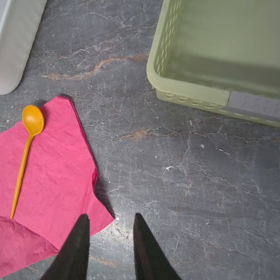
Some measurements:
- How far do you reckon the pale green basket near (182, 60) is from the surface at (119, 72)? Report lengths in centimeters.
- 8.4 centimeters
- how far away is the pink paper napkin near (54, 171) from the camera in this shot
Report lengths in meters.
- 0.226 meters
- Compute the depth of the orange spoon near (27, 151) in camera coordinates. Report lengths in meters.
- 0.228 meters
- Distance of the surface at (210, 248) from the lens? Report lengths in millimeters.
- 209 millimeters
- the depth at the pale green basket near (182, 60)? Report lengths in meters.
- 0.216 meters
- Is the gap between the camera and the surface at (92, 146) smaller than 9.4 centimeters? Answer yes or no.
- no
